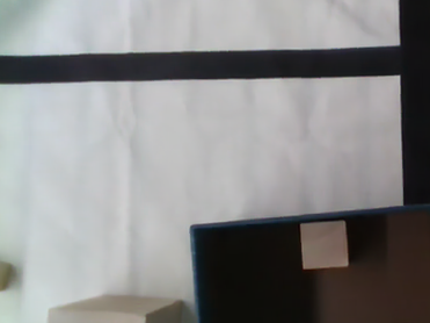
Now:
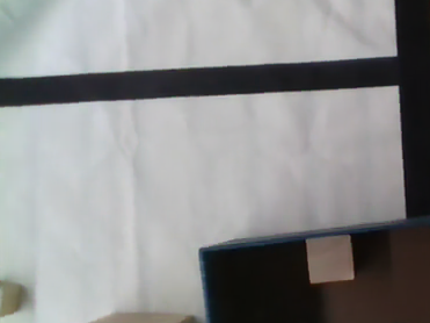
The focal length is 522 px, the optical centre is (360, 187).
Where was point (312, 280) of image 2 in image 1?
[305, 266]
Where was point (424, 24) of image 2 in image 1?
[428, 16]
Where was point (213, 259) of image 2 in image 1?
[205, 236]
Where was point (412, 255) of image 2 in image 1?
[409, 246]
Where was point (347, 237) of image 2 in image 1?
[342, 223]
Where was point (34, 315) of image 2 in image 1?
[21, 294]
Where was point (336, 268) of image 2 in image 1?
[330, 254]
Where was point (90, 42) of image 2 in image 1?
[94, 23]
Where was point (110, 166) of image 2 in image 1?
[107, 147]
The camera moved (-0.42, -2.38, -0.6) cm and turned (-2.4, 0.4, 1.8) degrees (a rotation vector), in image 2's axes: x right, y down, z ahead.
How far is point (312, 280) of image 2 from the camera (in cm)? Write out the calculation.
In image 1: (305, 266)
Lens distortion: small
Without the rotation = (305, 266) rotated by (2.4, -0.4, -1.8) degrees = (304, 246)
Parallax in y = 246 - 280 = -34 px
Pixels from centre = 246 - 187 = 59 px
Depth = (focal length * move down - pixels from centre * move ahead) / parallax = (522 * (-2.38) - 59 * (-0.6)) / (-34) = (-1242.36 - (-35.4)) / (-34) = -1206.96 / (-34) = 35.5 cm
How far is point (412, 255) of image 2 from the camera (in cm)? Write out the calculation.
In image 1: (409, 246)
Lens distortion: small
Without the rotation = (409, 246) rotated by (2.4, -0.4, -1.8) degrees = (407, 222)
Parallax in y = 222 - 255 = -33 px
Pixels from centre = 222 - 187 = 35 px
Depth = (focal length * move down - pixels from centre * move ahead) / parallax = (522 * (-2.38) - 35 * (-0.6)) / (-33) = (-1242.36 - (-21)) / (-33) = -1221.36 / (-33) = 37.0 cm
